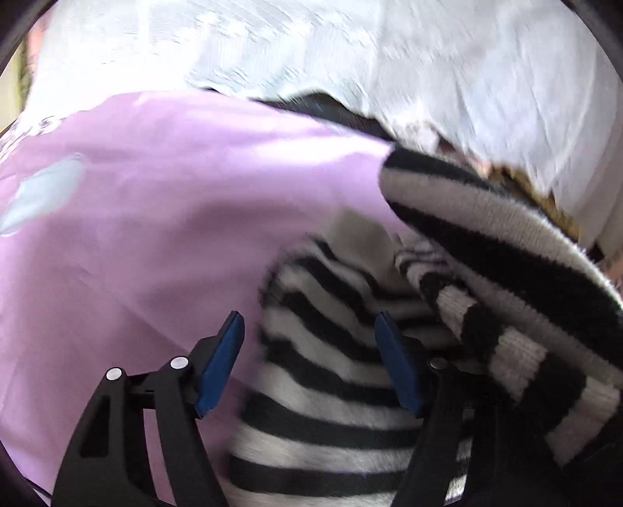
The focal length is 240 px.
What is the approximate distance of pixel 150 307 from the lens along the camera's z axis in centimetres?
12.3

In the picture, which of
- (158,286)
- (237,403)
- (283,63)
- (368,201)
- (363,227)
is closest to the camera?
(237,403)

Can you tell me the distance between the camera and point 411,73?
1.050ft

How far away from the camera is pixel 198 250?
162 mm

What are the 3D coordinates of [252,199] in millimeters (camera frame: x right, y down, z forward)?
(-53, -50, 212)

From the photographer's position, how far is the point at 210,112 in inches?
11.00

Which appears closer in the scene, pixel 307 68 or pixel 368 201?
pixel 368 201

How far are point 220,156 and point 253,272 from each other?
0.135 meters

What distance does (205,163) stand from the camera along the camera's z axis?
0.214 m

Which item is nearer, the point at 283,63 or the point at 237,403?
the point at 237,403

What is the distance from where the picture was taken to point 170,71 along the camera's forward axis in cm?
33.9

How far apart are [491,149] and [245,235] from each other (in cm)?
48.5

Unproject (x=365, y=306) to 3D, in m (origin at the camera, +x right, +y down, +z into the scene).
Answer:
(0.037, 0.036, 0.158)

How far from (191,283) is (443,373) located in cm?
15.0

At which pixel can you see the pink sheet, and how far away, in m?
(136, 234), 0.145 m

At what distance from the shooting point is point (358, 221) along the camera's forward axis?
190 mm

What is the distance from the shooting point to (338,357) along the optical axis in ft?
0.411

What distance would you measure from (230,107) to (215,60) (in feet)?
0.594
